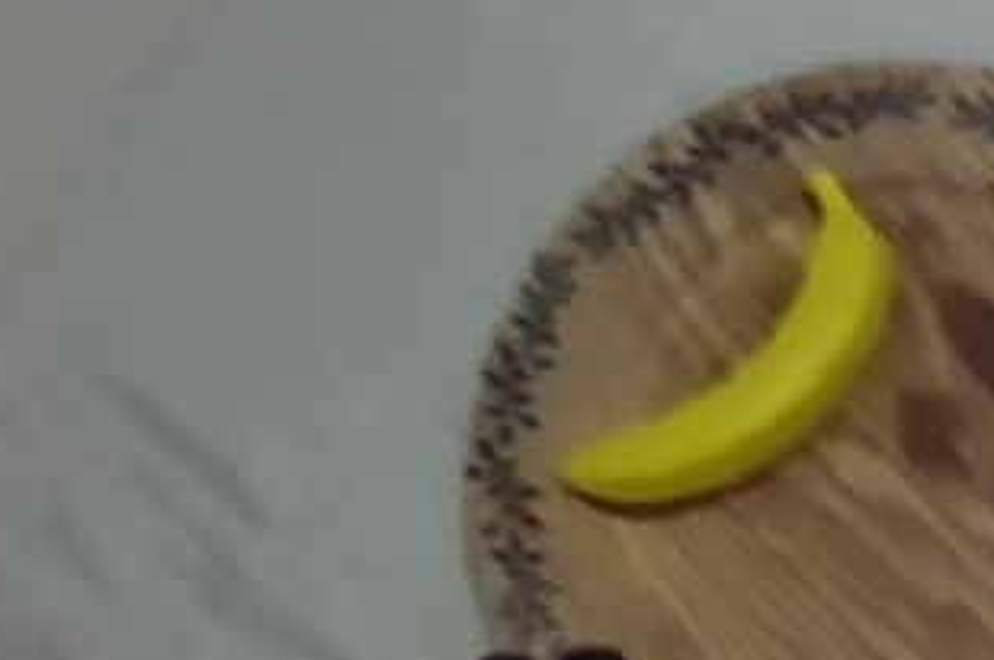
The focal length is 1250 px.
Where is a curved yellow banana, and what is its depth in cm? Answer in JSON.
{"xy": [742, 386], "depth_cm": 46.5}
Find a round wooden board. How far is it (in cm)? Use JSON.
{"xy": [985, 562], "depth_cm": 43.2}
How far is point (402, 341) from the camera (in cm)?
53.8
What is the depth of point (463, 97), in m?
0.572
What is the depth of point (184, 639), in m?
0.525
